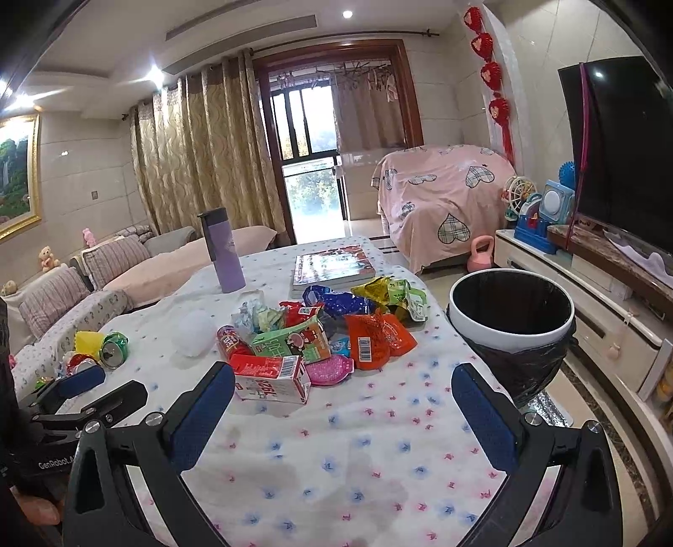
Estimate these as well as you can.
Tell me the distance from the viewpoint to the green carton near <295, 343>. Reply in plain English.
The depth is 0.292 m.
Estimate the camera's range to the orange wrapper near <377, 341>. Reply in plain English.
The orange wrapper near <377, 341> sits about 0.287 m away.
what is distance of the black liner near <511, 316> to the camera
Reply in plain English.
Depth: 0.402 m.
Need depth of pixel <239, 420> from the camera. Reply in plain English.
0.241 m or so.
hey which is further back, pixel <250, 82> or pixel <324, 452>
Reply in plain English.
Pixel <250, 82> is the farther one.
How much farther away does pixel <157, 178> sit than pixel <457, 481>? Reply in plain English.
Around 1.916 m, I think.
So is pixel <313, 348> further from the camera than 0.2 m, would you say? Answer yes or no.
Yes.
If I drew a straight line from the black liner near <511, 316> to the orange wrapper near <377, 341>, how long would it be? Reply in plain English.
I'd say 0.296 m.
